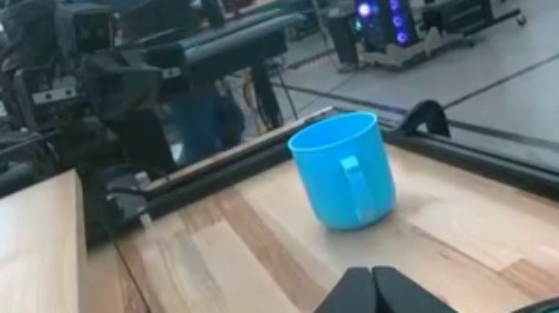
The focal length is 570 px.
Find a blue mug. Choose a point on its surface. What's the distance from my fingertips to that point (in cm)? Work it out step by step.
Where the fingertips would meet: pixel (368, 286), depth ≈ 10.9 cm
Blue mug: pixel (336, 148), depth ≈ 48.8 cm
Forward = object depth - fingertip depth = 48.8 - 10.9 = 37.9 cm
Right of the fingertips ≈ 1.0 cm
Down from the fingertips ≈ -5.3 cm
Distance = sqrt(forward^2 + right^2 + down^2) = sqrt(37.9^2 + 1.0^2 + (-5.3)^2) = 38.3 cm
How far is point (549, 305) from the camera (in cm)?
21.0
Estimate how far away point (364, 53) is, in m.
5.134
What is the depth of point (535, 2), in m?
5.186
